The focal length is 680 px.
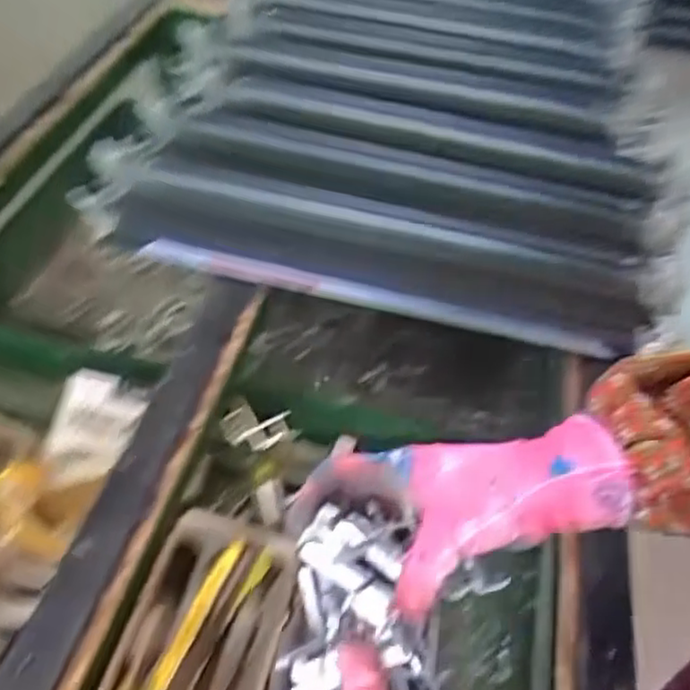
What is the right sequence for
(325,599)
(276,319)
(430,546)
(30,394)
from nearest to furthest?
(430,546) → (325,599) → (30,394) → (276,319)

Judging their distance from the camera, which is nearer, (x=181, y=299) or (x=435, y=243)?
(x=435, y=243)

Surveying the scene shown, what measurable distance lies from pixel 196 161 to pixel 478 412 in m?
0.416

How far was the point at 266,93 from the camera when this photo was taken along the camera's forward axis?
75.2cm

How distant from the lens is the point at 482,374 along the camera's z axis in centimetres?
82.0

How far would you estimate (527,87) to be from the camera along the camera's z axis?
0.779 m

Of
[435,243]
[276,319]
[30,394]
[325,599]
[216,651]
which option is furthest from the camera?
[276,319]

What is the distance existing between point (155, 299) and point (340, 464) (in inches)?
22.98

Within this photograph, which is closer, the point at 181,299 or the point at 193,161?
the point at 193,161

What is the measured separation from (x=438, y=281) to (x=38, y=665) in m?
0.414

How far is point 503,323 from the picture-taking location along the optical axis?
0.583 meters

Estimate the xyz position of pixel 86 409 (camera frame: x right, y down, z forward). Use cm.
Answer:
(-24.2, 6.1, 64.1)

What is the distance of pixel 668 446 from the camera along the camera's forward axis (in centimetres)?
33.5

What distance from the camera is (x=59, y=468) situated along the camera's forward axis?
24.15 inches

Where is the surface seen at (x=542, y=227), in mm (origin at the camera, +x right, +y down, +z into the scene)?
(181, -108, 625)

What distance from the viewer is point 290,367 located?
0.828 metres

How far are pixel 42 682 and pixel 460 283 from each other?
16.89 inches

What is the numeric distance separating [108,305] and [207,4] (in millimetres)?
493

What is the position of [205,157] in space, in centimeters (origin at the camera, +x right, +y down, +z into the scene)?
(-14.0, -18.8, 68.6)

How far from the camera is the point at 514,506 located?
0.338 m

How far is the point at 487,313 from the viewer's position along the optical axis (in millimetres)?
583

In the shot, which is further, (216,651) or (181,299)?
(181,299)

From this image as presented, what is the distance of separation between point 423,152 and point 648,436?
39.3 centimetres
